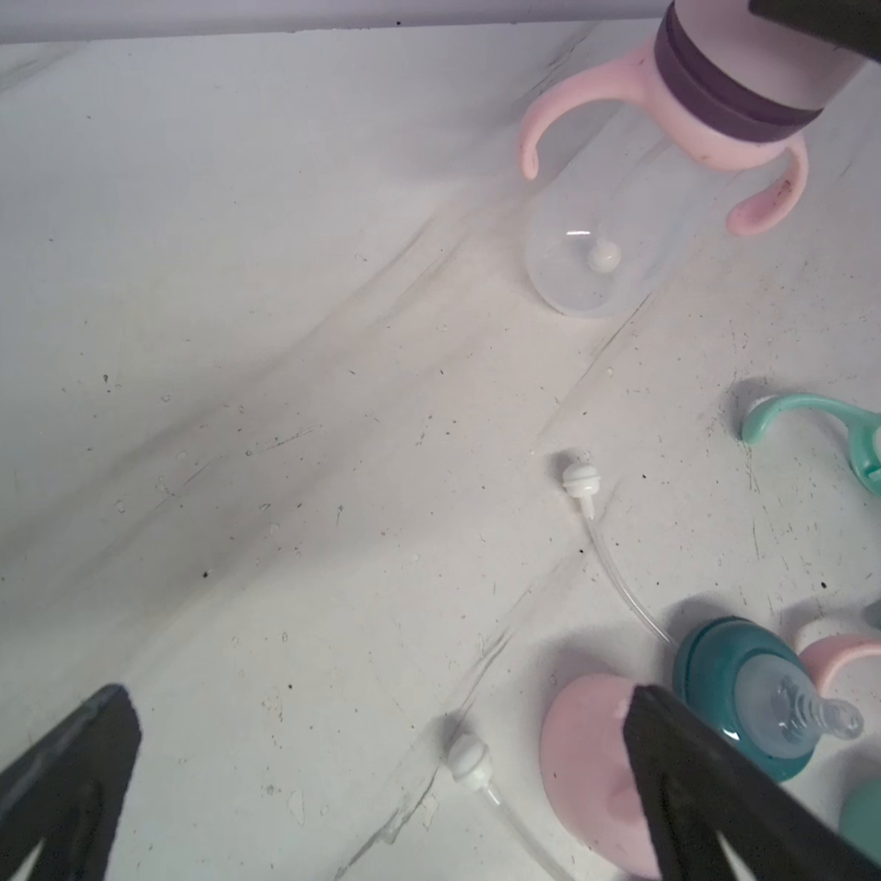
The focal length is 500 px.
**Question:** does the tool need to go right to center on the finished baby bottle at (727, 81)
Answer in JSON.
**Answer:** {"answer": true}

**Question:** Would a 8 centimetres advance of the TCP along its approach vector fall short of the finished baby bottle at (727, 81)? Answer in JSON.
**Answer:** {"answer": true}

